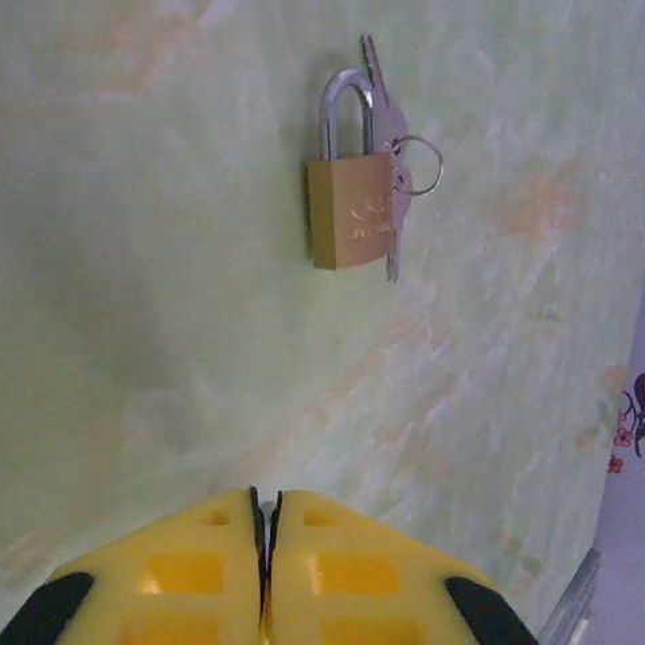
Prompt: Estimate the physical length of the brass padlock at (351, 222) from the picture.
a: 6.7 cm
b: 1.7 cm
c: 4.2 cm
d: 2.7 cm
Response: c

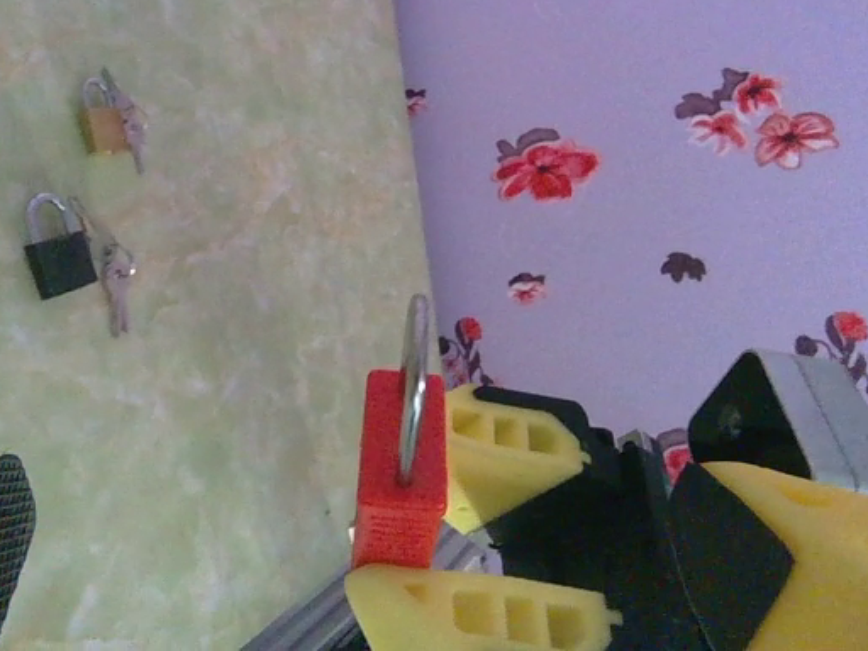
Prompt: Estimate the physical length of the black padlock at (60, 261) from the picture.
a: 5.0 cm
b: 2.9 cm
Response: a

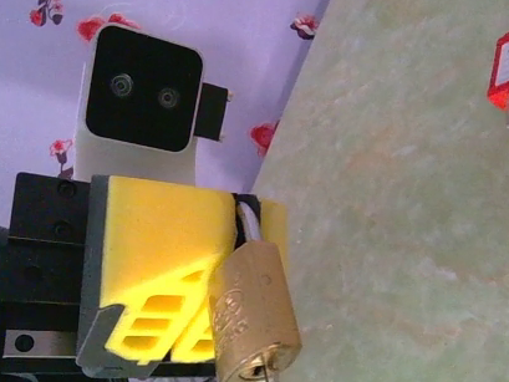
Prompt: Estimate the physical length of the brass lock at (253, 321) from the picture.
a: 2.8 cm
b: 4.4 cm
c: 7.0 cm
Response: a

